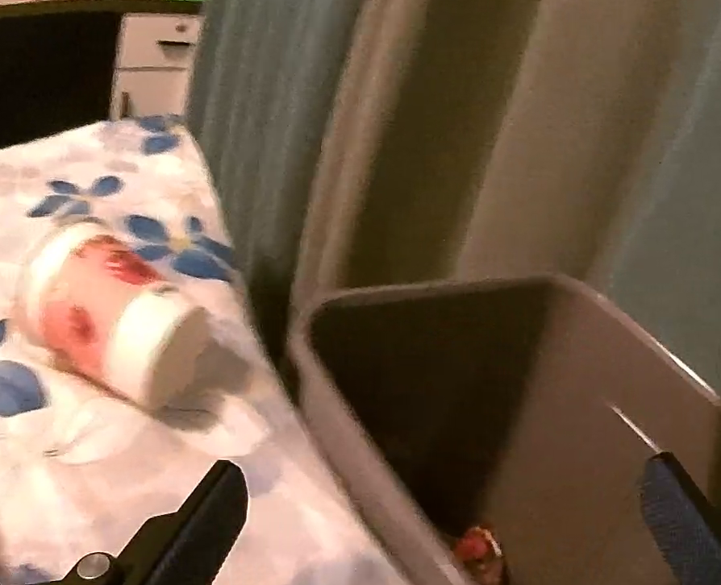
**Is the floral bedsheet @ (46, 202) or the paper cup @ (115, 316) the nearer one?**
That would be the paper cup.

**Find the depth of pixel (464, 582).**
It's about 12.4 cm away.

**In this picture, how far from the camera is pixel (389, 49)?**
34.9 cm from the camera.

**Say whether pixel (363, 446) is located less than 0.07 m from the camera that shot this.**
no

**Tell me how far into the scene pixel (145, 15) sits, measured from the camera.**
Approximately 103.1 cm.

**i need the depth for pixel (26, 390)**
Roughly 19.7 cm from the viewpoint.

